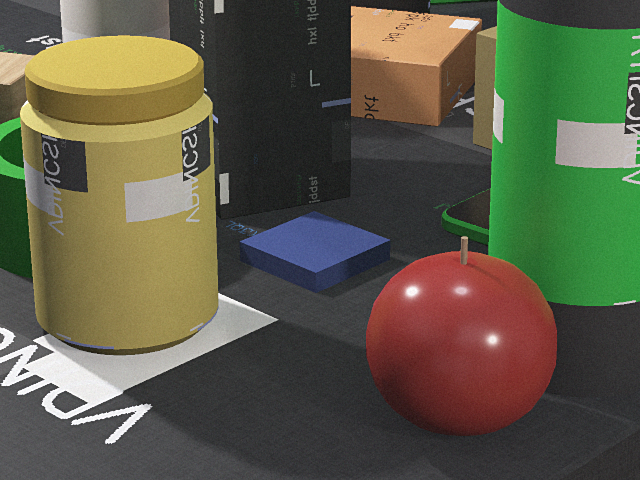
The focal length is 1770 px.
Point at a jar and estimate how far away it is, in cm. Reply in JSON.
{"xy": [120, 193], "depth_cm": 69.2}
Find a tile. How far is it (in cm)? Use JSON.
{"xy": [315, 251], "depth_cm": 79.7}
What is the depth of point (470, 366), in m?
0.630
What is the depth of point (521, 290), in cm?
64.4
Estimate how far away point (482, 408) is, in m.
0.637
